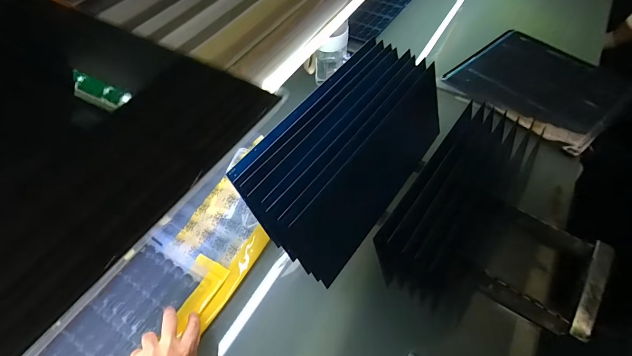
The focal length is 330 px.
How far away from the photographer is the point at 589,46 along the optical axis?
77.5cm

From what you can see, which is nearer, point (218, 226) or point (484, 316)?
point (484, 316)

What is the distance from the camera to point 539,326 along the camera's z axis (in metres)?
0.504

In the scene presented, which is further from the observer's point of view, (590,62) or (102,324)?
(590,62)

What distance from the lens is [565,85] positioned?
0.781 metres

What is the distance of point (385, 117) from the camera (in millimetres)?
519

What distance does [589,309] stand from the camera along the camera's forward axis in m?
0.482

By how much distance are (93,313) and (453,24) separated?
1.473m

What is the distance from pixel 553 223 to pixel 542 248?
0.285 ft

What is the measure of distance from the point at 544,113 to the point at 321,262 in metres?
0.620

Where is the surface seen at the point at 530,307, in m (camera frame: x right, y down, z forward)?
(0.329, 0.199, 0.506)

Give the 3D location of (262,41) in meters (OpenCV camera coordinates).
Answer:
(-0.072, -0.185, 0.445)

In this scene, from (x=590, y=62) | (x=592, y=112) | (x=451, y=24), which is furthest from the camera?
(x=451, y=24)

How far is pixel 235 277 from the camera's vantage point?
1.836 ft

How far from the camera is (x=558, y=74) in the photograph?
803 mm

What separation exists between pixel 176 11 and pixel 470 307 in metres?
0.646

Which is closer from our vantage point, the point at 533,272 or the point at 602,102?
the point at 533,272

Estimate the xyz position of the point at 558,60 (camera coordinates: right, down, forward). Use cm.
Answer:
(60.3, -29.1, 81.8)

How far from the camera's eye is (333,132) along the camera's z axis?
0.511 m

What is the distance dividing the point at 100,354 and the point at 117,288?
0.098 meters

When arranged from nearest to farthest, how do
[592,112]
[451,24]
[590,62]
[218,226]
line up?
[218,226] → [592,112] → [590,62] → [451,24]

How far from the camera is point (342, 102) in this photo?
0.545 m

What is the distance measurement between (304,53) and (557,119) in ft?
1.914
